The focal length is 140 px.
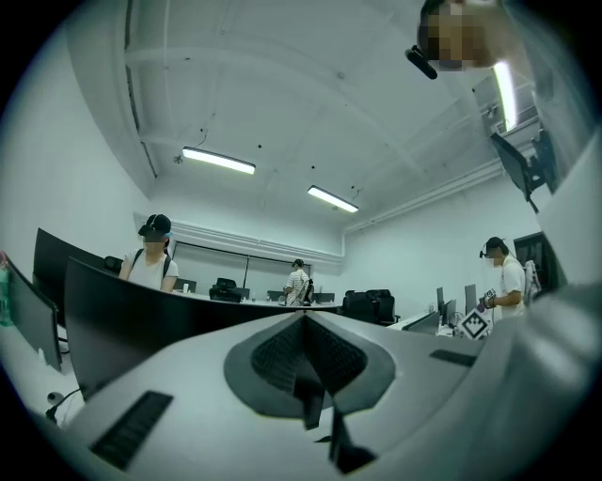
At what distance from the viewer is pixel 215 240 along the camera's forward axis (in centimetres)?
272.1

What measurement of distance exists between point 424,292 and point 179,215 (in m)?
5.449

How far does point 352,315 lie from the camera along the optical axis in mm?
1314

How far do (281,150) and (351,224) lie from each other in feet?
9.071

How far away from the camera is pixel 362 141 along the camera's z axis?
1.978 meters

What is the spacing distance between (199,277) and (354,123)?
4.176 metres

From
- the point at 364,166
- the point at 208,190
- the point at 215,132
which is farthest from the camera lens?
the point at 208,190

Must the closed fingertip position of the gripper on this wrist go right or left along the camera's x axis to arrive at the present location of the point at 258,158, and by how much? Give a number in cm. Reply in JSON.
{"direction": "left", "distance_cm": 83.9}

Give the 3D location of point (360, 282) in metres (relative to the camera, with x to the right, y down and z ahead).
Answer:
(1.591, 1.119, 3.574)

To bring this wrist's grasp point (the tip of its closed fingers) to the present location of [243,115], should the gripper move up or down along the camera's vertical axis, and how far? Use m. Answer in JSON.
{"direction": "up", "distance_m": 1.973}

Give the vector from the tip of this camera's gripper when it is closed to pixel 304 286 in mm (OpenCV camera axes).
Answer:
(41, 757, 2352)

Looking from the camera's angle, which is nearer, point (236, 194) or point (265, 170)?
point (265, 170)

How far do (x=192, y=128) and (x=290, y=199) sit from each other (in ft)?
8.518

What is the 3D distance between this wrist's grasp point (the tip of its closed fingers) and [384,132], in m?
2.584

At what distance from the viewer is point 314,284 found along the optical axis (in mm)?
3874

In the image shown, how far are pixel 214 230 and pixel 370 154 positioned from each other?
128.65 inches

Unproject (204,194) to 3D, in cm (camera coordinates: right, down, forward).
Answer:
(-230.2, -109.5, 290.8)

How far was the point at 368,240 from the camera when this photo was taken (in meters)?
3.630

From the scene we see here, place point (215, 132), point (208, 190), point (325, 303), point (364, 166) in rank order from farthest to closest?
point (325, 303), point (208, 190), point (364, 166), point (215, 132)

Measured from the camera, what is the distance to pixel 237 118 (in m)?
1.693

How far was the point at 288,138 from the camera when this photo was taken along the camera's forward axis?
2069 millimetres

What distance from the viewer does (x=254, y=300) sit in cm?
261.1

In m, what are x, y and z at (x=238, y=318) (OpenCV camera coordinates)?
(-0.126, 0.155, 0.250)

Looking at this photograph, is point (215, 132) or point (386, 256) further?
point (386, 256)

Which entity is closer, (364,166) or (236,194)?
(364,166)

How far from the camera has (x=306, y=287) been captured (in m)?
2.452

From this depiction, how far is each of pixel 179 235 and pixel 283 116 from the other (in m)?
3.040
